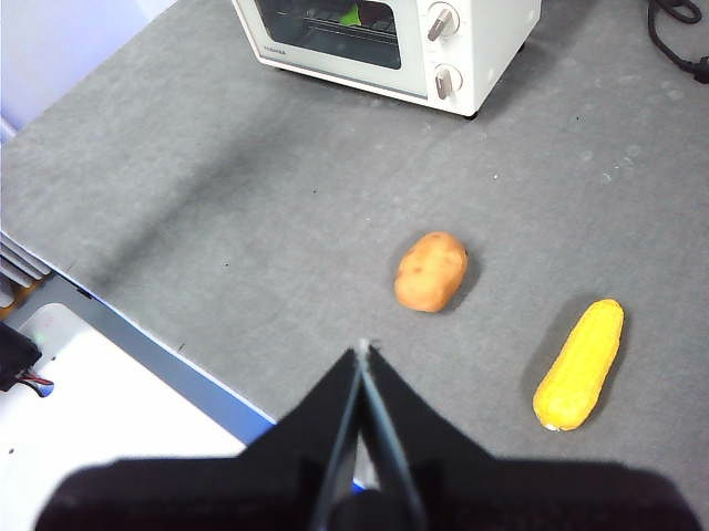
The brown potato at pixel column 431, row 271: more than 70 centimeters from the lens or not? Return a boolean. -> False
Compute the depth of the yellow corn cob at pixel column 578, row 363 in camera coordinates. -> 41.9 centimeters
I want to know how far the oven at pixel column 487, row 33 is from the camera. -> 56.6 centimeters
